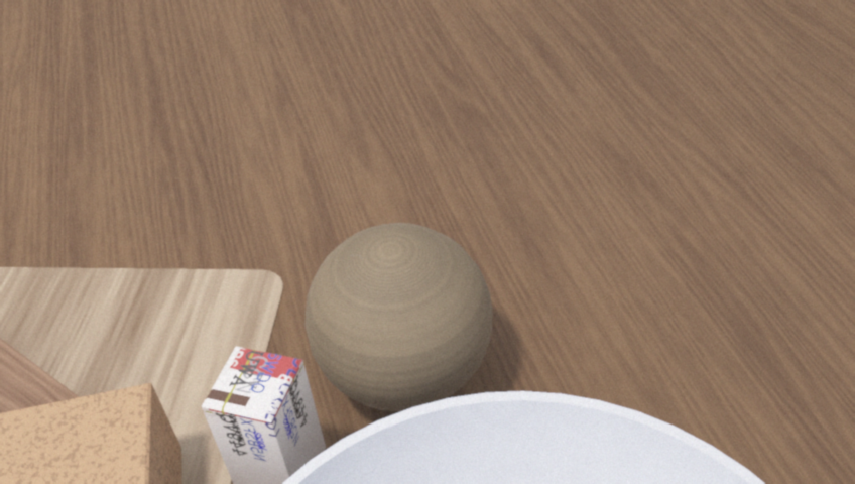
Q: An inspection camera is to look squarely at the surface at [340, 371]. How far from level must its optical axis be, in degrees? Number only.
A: 7
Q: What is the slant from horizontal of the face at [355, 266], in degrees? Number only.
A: 23
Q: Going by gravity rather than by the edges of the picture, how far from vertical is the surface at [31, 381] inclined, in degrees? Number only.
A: 90
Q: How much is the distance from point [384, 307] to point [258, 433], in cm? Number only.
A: 4.7
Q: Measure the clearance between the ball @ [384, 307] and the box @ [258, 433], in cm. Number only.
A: 1.1
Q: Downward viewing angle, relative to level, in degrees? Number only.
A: 44
